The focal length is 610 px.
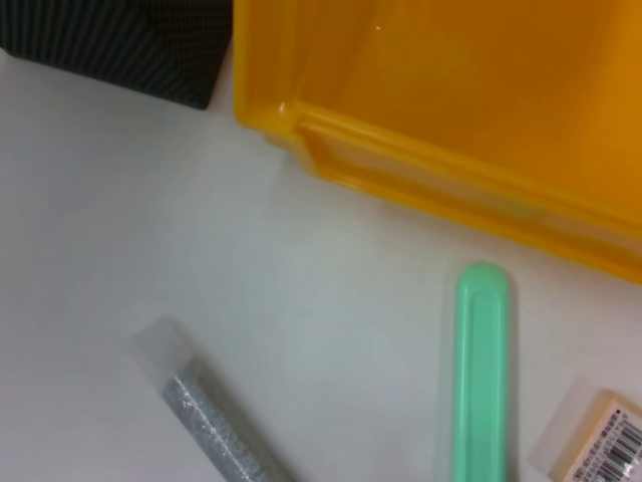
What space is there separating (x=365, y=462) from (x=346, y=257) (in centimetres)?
6.4

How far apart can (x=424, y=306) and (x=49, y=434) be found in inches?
4.91

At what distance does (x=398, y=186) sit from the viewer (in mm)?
168

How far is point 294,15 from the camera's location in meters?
0.134

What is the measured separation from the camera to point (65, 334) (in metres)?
0.197

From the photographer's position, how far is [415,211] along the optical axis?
19.8 centimetres

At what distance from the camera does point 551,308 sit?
19.3 centimetres

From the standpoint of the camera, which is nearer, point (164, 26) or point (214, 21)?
point (164, 26)

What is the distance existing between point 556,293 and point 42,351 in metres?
0.165

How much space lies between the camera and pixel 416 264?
19.6 cm

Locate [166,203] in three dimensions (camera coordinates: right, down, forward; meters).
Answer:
(-0.054, -0.013, 0.202)

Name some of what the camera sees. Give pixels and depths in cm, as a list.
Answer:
- yellow bin (421,170): 14.6 cm
- knife (483,371): 18.9 cm
- barcoded eraser (603,447): 18.5 cm
- glue stick (216,428): 18.7 cm

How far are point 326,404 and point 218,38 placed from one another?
4.73 inches

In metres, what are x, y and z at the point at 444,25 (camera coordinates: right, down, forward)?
(0.039, -0.072, 0.204)

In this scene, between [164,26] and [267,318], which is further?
[267,318]

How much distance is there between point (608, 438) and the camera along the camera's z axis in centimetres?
18.6

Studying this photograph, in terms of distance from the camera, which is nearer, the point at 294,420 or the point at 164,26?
the point at 164,26

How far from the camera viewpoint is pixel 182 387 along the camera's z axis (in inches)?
7.58
